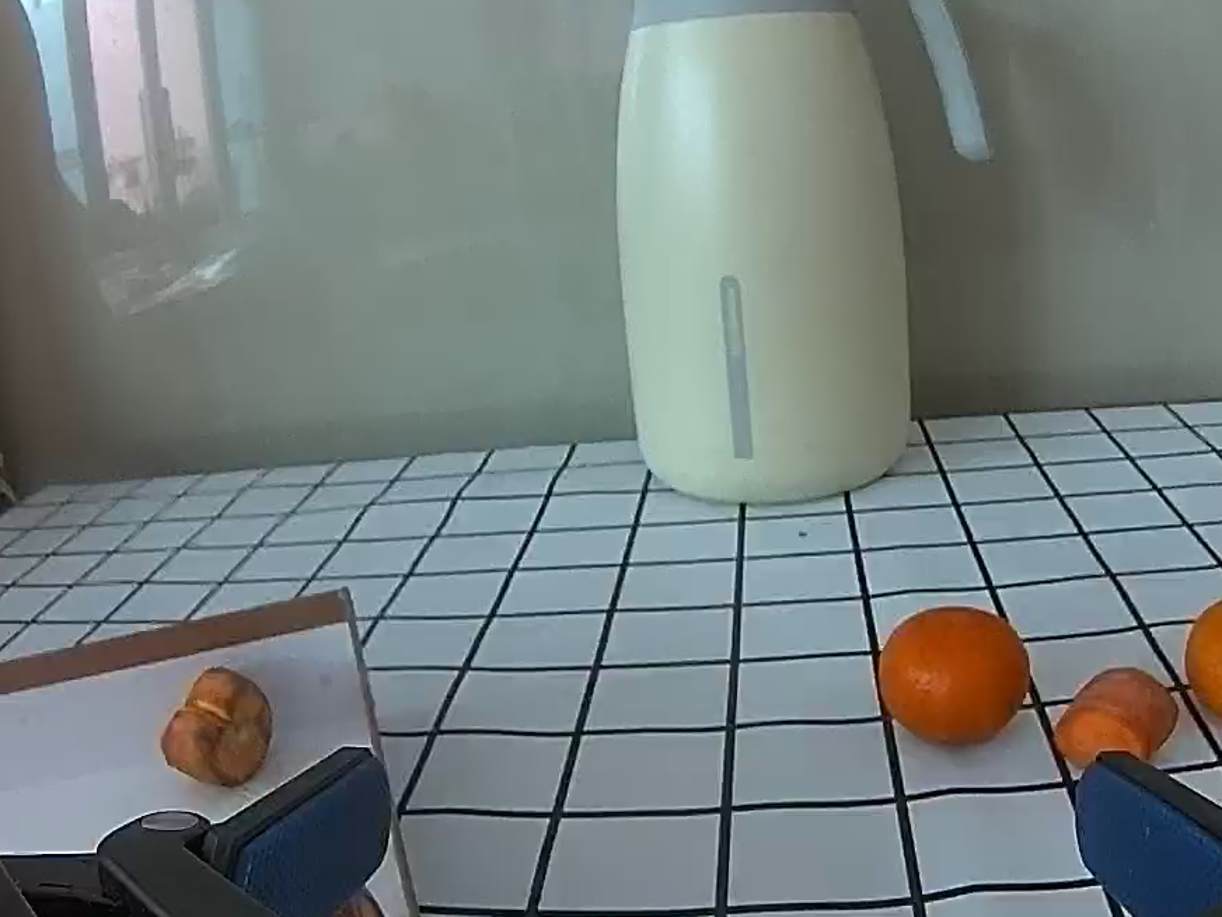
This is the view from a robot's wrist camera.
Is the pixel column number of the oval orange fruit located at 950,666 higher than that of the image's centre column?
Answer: yes
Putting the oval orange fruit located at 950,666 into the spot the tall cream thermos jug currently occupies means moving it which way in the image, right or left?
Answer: left
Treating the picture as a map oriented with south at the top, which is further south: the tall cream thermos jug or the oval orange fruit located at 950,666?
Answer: the tall cream thermos jug
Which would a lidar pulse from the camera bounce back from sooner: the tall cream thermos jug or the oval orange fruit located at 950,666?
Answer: the oval orange fruit
